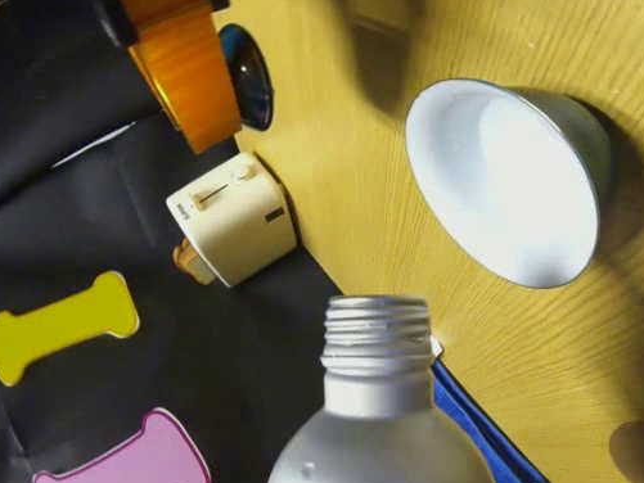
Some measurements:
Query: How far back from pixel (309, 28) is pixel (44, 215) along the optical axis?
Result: 33.9 centimetres.
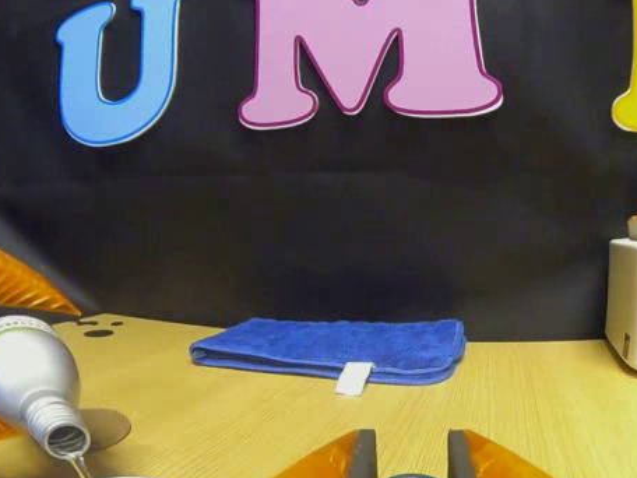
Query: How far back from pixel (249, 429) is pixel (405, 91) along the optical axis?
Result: 20.3 centimetres.
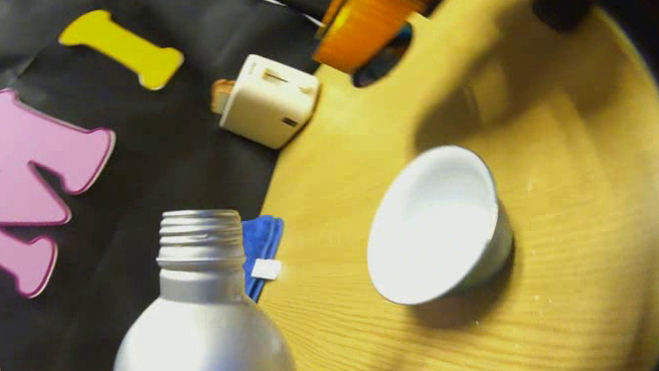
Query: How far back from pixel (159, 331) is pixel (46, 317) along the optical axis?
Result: 23.8 centimetres.
